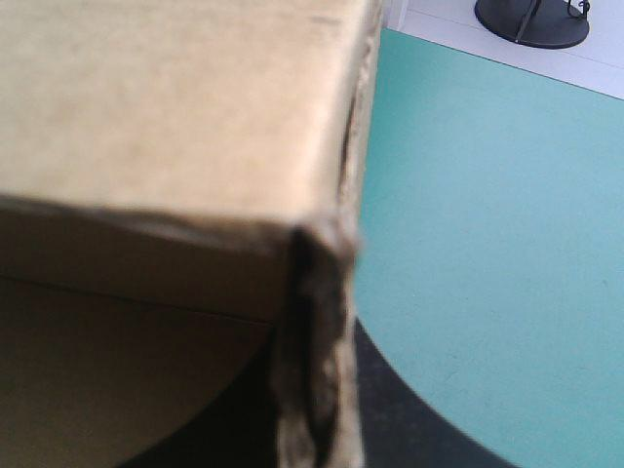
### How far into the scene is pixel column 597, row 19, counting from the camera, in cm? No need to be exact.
approximately 187 cm

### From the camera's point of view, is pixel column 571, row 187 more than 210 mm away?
yes

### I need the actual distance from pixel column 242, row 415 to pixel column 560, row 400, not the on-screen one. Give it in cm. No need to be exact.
approximately 24 cm

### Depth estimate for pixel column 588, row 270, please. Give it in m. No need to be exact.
approximately 0.31 m

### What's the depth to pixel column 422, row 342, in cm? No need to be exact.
approximately 27 cm

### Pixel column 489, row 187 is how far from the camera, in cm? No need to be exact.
approximately 36 cm

